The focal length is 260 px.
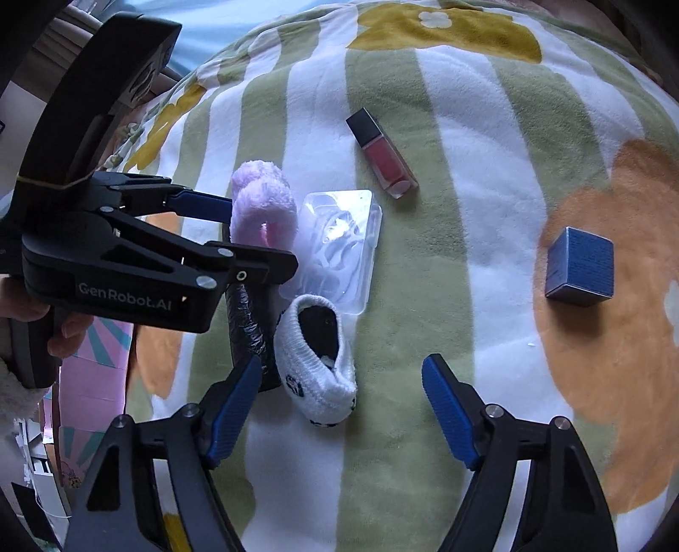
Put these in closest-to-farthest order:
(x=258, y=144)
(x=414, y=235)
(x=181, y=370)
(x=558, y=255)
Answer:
1. (x=558, y=255)
2. (x=414, y=235)
3. (x=181, y=370)
4. (x=258, y=144)

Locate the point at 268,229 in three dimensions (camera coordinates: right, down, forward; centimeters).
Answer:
(-4.1, -3.4, 14.3)

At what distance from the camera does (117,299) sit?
0.207 ft

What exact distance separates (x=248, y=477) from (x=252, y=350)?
0.102m

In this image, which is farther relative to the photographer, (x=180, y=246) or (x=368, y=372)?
(x=368, y=372)

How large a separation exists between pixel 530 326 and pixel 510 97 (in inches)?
6.91

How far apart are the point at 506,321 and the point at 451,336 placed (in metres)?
0.036

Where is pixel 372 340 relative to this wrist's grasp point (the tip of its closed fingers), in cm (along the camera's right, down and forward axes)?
(1.8, -0.6, 2.5)

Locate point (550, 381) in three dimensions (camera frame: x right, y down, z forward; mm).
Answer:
(121, 52, 106)

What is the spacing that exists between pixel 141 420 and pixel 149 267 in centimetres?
24.9

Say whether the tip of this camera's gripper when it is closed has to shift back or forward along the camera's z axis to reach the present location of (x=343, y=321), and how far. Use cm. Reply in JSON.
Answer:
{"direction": "forward", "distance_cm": 3.4}

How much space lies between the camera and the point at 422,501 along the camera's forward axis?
10.9 cm

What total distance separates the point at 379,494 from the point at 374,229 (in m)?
0.171

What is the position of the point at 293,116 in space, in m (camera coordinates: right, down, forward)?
(-0.048, -0.178, 0.220)

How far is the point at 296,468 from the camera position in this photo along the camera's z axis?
0.139 metres

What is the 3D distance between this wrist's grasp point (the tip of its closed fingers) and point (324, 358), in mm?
9

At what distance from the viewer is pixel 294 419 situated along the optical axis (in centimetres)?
15.1

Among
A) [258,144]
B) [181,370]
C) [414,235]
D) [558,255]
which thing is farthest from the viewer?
[258,144]

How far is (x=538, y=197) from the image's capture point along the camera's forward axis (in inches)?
5.17

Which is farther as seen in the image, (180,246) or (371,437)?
(371,437)

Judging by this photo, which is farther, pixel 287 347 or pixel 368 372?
pixel 368 372

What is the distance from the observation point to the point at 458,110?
0.502ft

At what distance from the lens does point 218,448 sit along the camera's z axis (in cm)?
6.1

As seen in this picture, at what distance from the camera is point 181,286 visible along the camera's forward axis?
7.3 cm

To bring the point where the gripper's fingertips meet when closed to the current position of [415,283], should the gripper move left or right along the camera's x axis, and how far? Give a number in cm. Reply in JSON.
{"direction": "right", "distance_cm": 4.5}

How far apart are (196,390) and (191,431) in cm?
15.0

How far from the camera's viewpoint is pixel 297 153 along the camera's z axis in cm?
21.4
